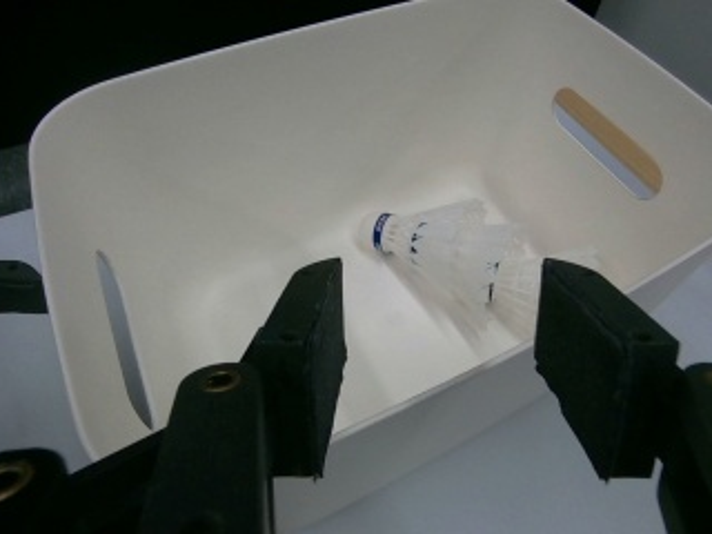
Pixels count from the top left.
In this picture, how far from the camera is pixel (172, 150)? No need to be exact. 25 cm.
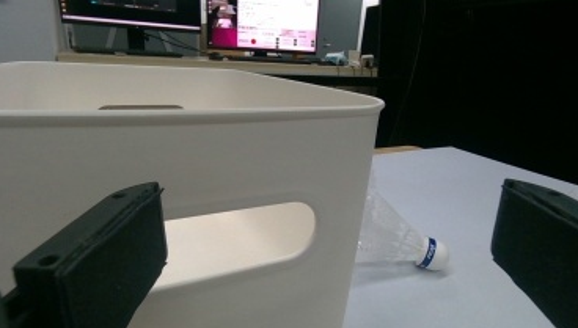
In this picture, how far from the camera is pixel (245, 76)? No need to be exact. 32 cm.
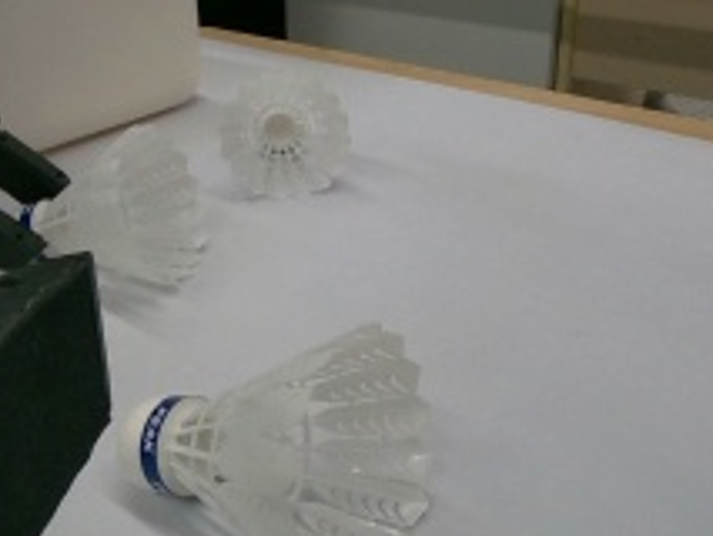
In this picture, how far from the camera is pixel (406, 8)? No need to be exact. 167 cm.
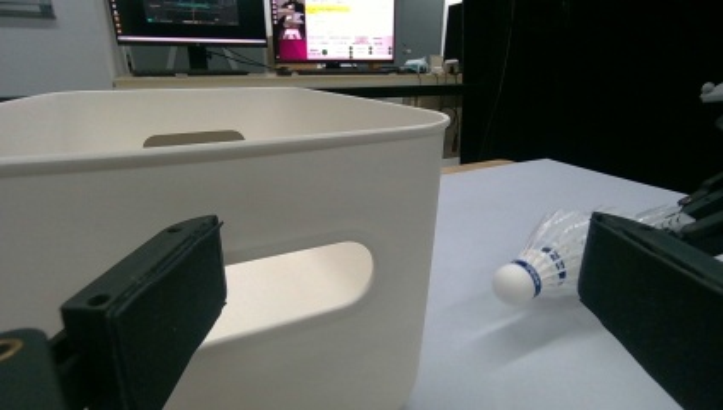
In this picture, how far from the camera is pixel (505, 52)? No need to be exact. 142 cm.
